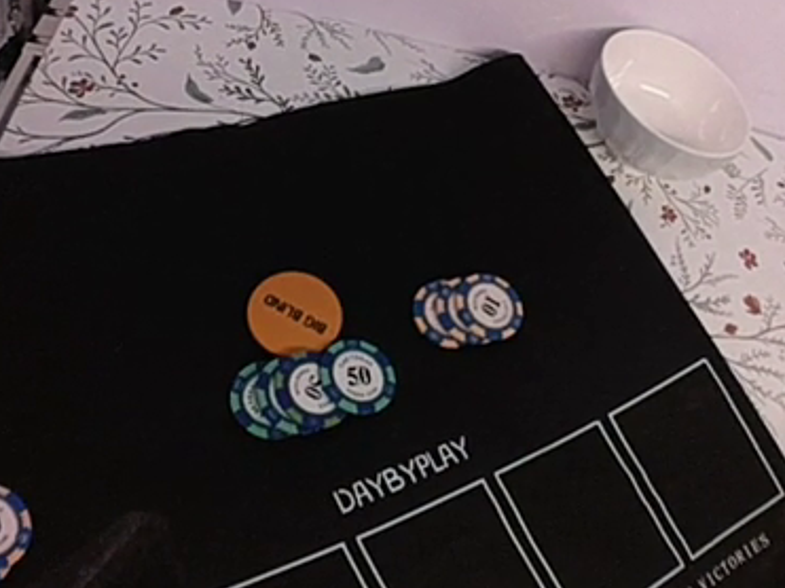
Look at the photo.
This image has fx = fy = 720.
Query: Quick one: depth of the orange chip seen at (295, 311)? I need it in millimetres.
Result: Its depth is about 357 mm.
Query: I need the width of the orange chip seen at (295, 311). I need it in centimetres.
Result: 4.8 cm, roughly.
